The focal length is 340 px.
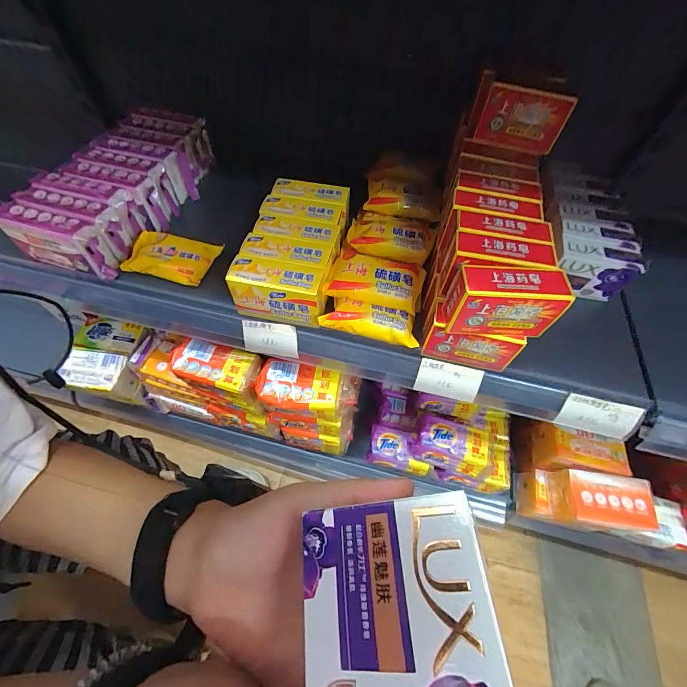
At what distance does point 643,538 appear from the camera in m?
0.540

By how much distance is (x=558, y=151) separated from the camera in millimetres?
483

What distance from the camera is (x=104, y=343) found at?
606 mm

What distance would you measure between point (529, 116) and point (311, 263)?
11.59 inches

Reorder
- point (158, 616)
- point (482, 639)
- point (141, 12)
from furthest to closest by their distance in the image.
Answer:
point (141, 12) → point (158, 616) → point (482, 639)

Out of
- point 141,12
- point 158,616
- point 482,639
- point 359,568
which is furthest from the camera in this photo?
point 141,12

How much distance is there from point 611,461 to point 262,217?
62.1cm

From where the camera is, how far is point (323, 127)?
477 mm

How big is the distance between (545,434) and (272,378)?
45.0cm

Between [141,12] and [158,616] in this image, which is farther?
[141,12]

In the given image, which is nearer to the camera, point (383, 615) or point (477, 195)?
point (383, 615)

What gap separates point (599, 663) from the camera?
599mm

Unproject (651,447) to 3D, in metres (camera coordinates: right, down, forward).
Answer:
(0.337, 0.114, 0.368)

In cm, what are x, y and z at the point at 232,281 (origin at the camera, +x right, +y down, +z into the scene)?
(-11.7, -6.6, 35.8)

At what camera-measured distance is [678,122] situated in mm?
411

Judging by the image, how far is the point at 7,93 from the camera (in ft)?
2.028

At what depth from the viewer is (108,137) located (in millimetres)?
481

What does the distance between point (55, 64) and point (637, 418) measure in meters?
0.995

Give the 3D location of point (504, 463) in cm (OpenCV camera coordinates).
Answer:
(27.9, 20.9, 58.5)

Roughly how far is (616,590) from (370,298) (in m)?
0.784

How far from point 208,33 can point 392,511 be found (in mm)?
536

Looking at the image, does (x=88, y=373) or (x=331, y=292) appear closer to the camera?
(x=331, y=292)

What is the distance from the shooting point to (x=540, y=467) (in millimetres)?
567
